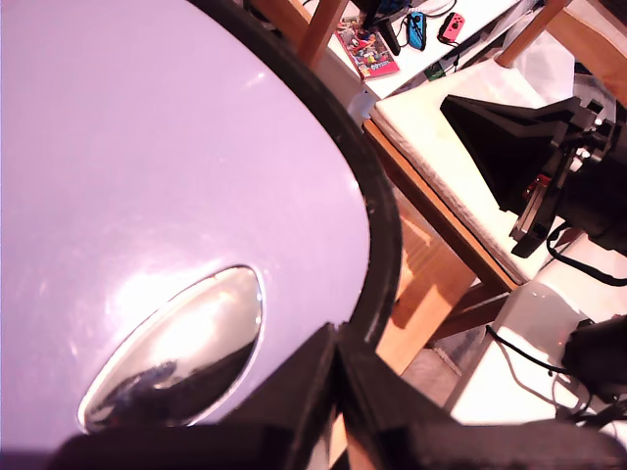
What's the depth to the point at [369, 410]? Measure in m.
0.083 metres or so.
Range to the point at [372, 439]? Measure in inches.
3.1 inches, roughly.
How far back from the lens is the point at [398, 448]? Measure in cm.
The depth is 6.1 centimetres.
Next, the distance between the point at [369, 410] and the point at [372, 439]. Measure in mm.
Just about 5 millimetres.
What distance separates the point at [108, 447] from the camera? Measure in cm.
5.6 centimetres or so.
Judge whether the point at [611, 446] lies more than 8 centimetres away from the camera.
no
